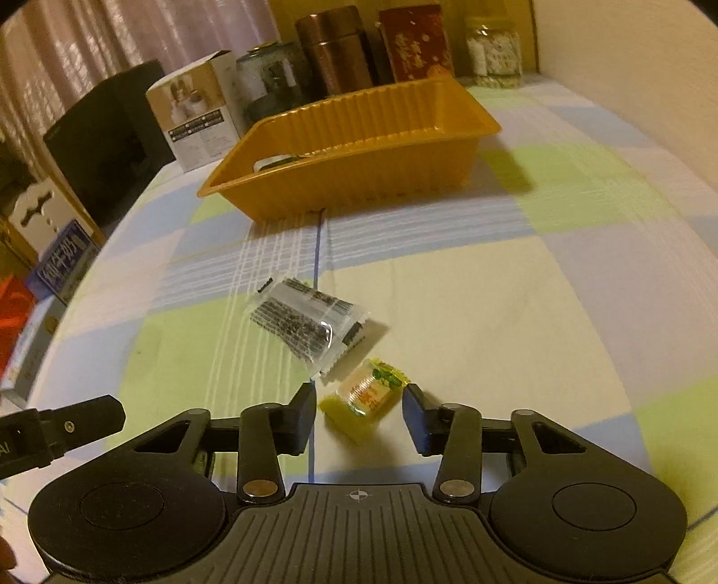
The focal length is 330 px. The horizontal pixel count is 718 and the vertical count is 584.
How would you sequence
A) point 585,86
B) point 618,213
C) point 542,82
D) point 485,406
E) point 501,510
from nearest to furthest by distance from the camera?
point 501,510 < point 485,406 < point 618,213 < point 585,86 < point 542,82

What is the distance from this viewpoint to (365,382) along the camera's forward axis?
0.172 meters

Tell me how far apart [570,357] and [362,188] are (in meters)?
0.217

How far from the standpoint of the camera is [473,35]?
0.414 meters

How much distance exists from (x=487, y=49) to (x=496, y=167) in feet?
1.095

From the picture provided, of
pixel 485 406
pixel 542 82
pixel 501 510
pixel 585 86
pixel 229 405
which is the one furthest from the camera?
pixel 542 82

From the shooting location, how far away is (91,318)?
30.8cm

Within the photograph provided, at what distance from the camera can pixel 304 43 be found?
0.419 m

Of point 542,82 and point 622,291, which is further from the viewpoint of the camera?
point 542,82

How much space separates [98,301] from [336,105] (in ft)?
1.292

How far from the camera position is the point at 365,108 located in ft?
1.233

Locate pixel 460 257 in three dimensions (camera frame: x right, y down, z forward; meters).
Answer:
(0.070, -0.038, 0.229)

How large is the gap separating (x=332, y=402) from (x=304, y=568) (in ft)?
0.441

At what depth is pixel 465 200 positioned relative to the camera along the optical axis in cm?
27.1

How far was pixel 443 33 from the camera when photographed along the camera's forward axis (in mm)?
399

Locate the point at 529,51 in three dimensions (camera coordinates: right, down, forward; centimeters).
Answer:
(35.0, -53.9, 47.6)

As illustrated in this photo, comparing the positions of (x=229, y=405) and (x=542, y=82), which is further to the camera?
(x=542, y=82)

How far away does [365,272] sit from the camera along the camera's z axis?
24.3 cm

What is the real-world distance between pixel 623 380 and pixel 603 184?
21.3 cm

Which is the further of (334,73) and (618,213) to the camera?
(334,73)

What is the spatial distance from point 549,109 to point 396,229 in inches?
14.28

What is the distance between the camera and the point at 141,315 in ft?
0.923

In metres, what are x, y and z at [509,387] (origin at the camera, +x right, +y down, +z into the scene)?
(0.078, 0.040, 0.161)
